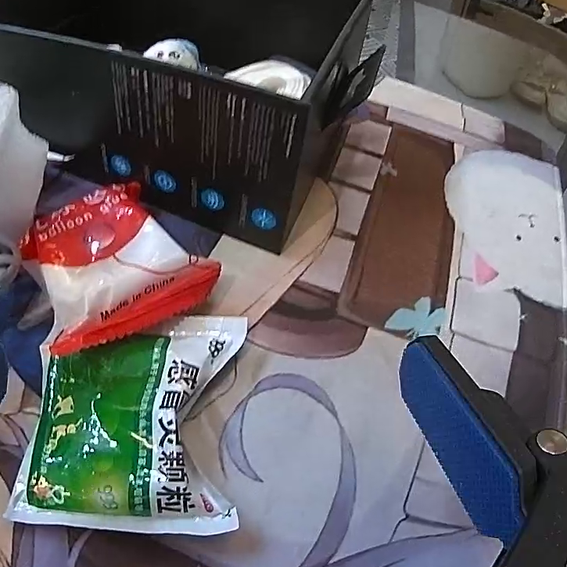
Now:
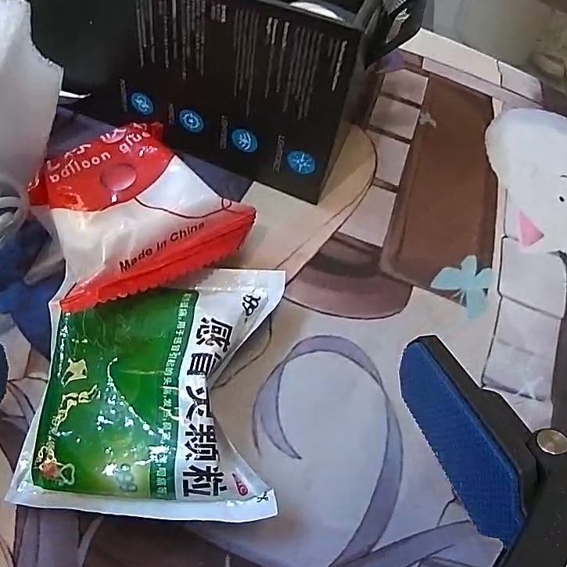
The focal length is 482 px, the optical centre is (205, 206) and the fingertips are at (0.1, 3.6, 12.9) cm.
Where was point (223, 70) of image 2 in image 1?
[190, 139]
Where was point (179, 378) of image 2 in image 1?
[152, 412]
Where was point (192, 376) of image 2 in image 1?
[164, 410]
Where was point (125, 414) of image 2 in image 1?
[107, 443]
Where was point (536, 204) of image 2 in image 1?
[493, 244]
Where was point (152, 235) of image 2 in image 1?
[128, 289]
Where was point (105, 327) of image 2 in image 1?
[90, 368]
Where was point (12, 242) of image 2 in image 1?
[6, 293]
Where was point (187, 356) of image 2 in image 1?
[159, 393]
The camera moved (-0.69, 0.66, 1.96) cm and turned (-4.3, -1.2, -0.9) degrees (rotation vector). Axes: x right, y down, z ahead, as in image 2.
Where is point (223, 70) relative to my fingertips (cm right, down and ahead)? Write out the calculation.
Match in image 1: (190, 139)
Lens distortion: too large to triangulate
Depth by eye: about 15.0 cm
Right of the camera: about 0.6 cm
Down from the camera: about -4.4 cm
Offset = (right, down, depth) - fingertips = (0.6, -4.4, 15.0) - (0.1, 3.6, 12.9) = (0.5, -8.0, 2.1) cm
Would the fingertips close on that exact spot? no
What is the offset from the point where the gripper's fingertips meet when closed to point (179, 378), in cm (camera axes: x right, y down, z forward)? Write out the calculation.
Match in image 1: (152, 412)
Lens distortion: too large to triangulate
Depth by eye: about 11.6 cm
Right of the camera: about -0.6 cm
Down from the camera: about 4.3 cm
Offset = (right, down, depth) - fingertips = (-0.6, 4.3, 11.6) - (0.1, 3.6, 12.9) = (-0.7, 0.7, -1.3) cm
Would the fingertips close on that exact spot? yes
